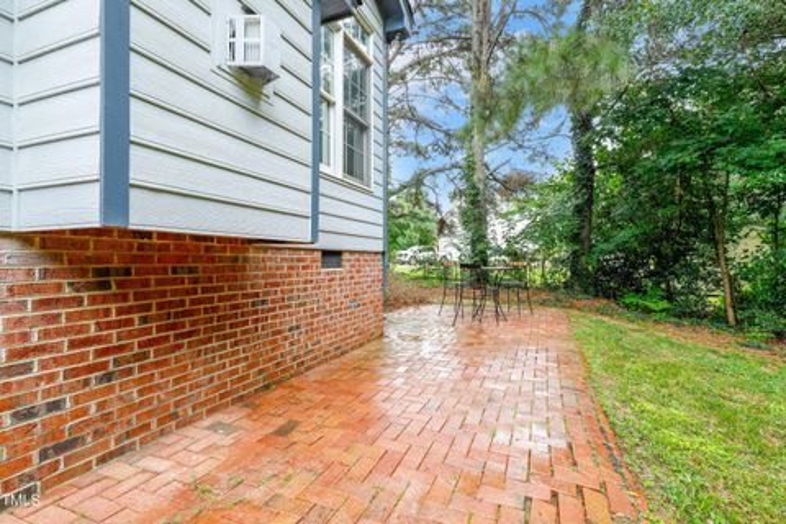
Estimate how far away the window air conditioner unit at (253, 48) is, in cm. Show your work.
Endpoints: (263, 15), (263, 83)
True span ≈ 33.8 cm
Apparent span = 83 - 15 = 68 px
Focal length ≈ 390 px
Distance from the camera = focal length * true span / apparent span = 390 * 33.8 / 68 = 193.9 cm
